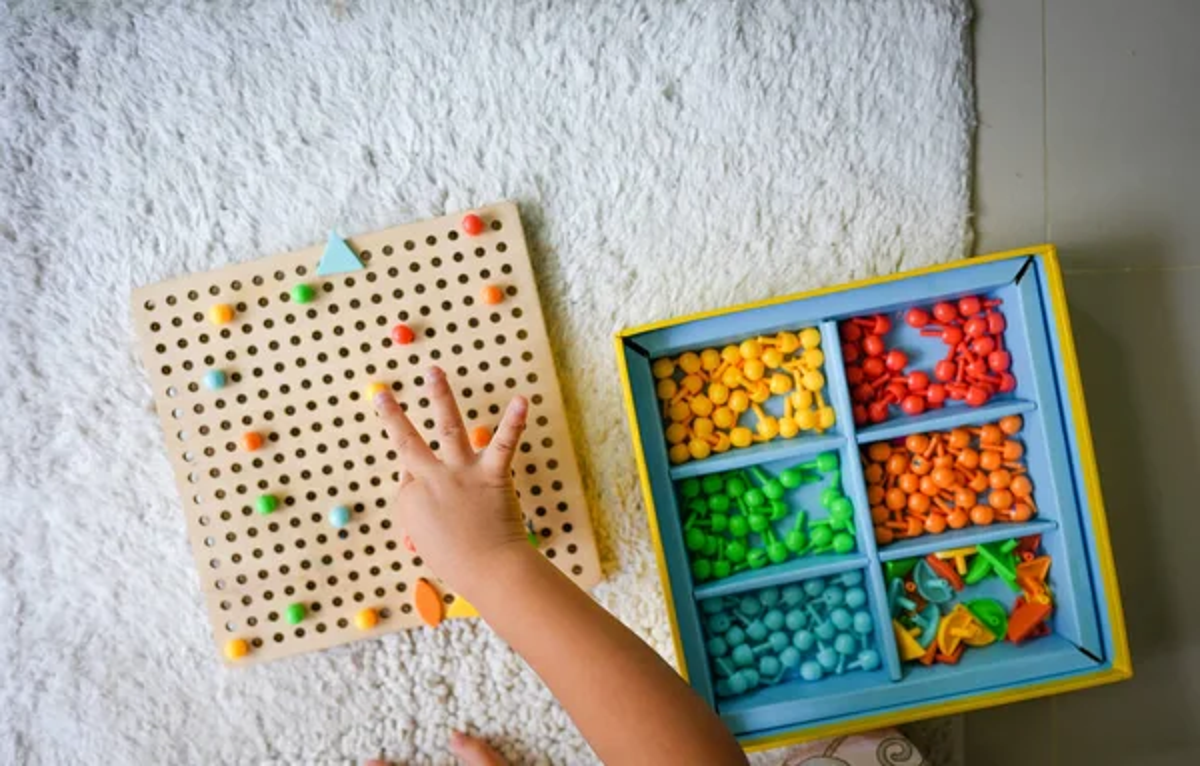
Operator: From the camera, how far is the plastic storage tray at pixel (1045, 459)?
[A] 1959 mm
[B] 1031 mm
[C] 3721 mm
[D] 543 mm
Robot: D
